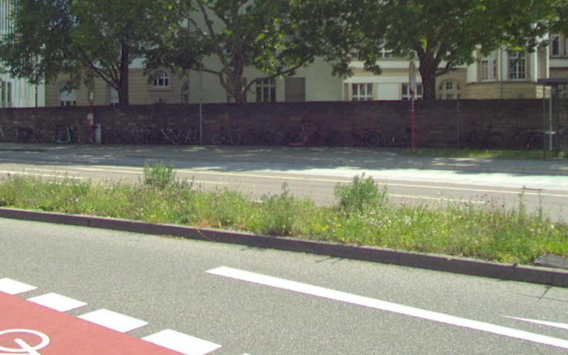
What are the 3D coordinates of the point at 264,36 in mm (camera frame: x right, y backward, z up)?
(-1014, -33183, 7031)

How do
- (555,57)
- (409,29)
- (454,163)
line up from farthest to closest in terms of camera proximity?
(555,57) → (409,29) → (454,163)

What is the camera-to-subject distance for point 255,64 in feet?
127

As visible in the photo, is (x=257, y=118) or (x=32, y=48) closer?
(x=257, y=118)

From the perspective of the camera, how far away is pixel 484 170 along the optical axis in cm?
1987

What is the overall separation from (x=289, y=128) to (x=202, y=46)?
8870 millimetres

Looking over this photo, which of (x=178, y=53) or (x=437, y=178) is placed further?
(x=178, y=53)

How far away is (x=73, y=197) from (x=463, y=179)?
38.4 feet

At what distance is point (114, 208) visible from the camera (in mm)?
8407

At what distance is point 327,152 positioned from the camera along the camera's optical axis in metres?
29.1

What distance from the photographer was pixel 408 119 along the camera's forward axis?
31178 mm

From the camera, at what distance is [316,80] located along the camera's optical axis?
145 feet

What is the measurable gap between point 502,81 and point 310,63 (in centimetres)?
2458

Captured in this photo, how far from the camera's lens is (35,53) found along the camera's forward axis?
35.9 metres

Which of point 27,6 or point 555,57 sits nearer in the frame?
point 27,6

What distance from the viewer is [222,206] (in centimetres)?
806

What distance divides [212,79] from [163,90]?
14902 millimetres

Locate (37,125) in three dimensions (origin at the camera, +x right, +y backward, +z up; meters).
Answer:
(-15.73, -40.28, 3.21)

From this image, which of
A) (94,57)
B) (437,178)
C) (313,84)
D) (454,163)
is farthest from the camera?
(313,84)

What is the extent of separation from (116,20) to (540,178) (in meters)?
19.8

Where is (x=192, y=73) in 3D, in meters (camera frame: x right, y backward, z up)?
(-6.29, -44.11, 6.96)

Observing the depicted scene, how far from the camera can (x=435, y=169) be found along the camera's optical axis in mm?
20809

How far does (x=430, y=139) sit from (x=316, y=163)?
9.54m
